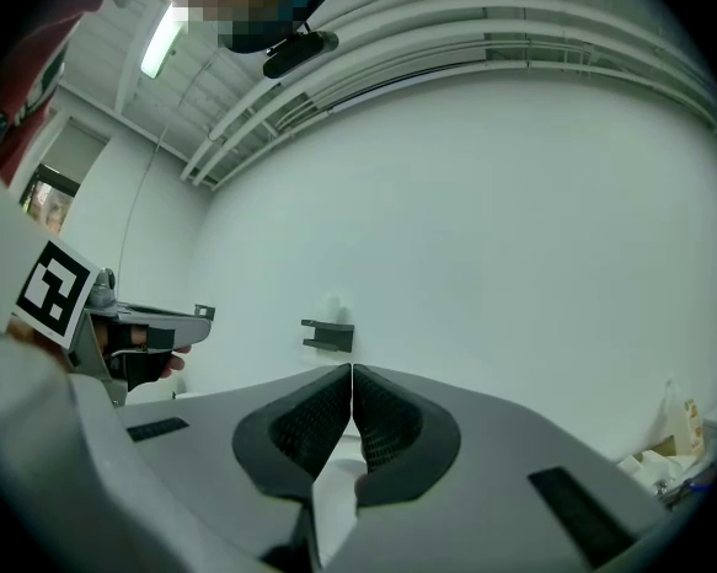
1. How far away from the viewer does the point at column 385, row 273 sit, in mm?
626 millimetres
2. How far away from the viewer does the point at column 492, row 191 sit, in mm?
516 millimetres
3. How far away from the viewer does the point at column 183, row 284 sit, in mm?
1624 millimetres
4. How far away from the viewer does the point at column 365, row 278 sit, in mm?
657 millimetres
5. How far away from the viewer does the point at column 412, row 320 sit, in mm?
551 millimetres
